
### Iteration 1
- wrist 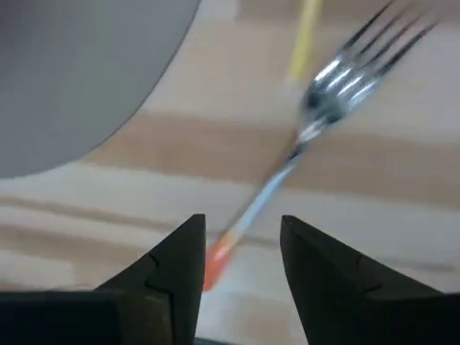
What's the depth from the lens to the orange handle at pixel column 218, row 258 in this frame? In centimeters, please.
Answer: 21.3 centimetres

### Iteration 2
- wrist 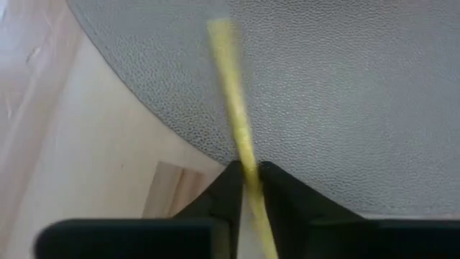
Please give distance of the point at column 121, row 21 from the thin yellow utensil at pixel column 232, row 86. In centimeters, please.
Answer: 5.7 centimetres
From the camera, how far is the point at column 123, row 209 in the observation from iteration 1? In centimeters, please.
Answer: 21.2 centimetres

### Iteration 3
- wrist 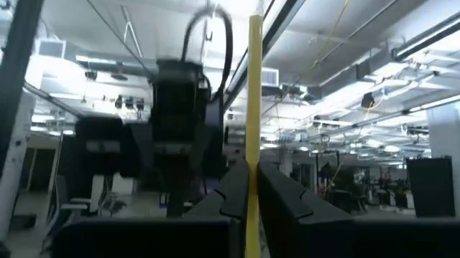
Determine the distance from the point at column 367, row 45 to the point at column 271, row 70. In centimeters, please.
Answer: 132.2 centimetres

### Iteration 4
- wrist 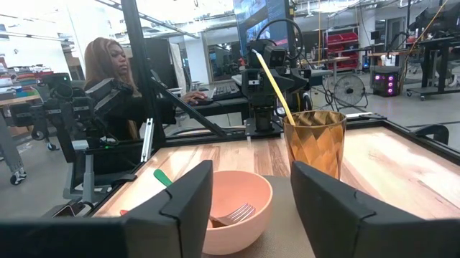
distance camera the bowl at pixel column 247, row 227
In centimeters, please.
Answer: 28.2 centimetres
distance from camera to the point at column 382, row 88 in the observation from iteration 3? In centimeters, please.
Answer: 383.5 centimetres
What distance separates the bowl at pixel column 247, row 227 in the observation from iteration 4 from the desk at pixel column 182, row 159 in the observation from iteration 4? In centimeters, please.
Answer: 41.7 centimetres
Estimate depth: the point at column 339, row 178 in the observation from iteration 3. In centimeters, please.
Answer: 467.5 centimetres
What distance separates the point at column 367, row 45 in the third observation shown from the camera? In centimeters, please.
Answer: 308.6 centimetres
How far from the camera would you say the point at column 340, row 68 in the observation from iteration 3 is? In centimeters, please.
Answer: 360.8 centimetres
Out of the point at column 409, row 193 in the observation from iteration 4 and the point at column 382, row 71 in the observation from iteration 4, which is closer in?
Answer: the point at column 409, row 193 in the observation from iteration 4
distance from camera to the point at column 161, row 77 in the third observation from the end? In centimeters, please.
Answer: 10.4 centimetres
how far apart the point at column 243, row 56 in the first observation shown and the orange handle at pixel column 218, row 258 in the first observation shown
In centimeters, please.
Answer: 13.1 centimetres
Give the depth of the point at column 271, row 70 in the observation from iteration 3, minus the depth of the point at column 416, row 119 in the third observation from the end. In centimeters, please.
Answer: 349.6 centimetres
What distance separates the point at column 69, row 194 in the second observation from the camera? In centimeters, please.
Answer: 10.1 centimetres
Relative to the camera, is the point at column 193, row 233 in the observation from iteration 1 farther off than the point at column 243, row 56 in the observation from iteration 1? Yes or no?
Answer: no
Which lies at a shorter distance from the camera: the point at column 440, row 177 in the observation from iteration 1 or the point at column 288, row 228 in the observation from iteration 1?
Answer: the point at column 288, row 228 in the observation from iteration 1
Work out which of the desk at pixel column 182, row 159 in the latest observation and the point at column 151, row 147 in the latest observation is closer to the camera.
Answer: the desk at pixel column 182, row 159 in the latest observation
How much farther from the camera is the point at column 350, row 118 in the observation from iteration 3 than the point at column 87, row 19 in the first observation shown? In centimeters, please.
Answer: 475.9 centimetres
